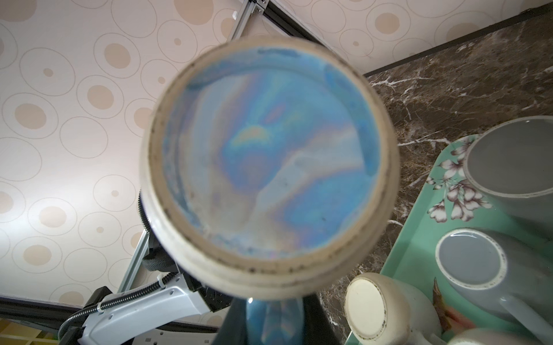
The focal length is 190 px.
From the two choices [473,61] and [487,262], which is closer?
[487,262]

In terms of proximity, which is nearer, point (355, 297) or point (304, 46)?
point (304, 46)

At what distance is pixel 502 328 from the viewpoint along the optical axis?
21.4 centimetres

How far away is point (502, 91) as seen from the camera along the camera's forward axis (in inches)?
11.74

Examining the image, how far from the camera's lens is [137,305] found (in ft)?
0.917

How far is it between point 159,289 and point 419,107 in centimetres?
57.9

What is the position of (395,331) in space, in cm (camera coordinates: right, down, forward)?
(14.1, 17.6, 22.7)

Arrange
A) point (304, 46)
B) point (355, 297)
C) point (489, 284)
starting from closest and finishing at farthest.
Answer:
point (304, 46), point (489, 284), point (355, 297)

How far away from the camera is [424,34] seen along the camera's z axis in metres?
0.452

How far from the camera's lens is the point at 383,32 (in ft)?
1.641

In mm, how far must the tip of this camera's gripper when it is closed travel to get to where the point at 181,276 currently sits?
253

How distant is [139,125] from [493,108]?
2.532 feet

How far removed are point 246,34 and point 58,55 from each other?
0.478 m

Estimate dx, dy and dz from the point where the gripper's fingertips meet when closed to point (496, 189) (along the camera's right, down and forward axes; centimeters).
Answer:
(20.2, -3.5, 8.1)

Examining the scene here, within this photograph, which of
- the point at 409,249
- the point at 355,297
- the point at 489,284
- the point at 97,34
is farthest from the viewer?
the point at 97,34

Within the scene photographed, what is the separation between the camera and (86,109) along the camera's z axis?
50.7 centimetres

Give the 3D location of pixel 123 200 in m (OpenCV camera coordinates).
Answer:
(-0.447, 0.081, 0.570)

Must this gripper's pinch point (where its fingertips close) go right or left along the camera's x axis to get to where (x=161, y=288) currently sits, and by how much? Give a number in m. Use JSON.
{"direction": "left", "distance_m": 0.171}

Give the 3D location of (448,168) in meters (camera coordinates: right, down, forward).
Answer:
(0.286, -0.004, 0.320)

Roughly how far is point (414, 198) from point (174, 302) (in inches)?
16.85

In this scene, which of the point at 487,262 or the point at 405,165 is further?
the point at 405,165

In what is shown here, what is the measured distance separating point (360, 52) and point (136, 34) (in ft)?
2.093

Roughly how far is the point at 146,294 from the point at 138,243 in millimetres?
383

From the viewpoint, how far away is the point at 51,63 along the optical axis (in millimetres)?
469

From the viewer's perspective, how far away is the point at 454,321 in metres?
0.248

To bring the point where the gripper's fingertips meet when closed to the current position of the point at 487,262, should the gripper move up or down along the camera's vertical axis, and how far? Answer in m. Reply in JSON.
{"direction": "down", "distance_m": 0.025}

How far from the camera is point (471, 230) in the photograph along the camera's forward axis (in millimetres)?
189
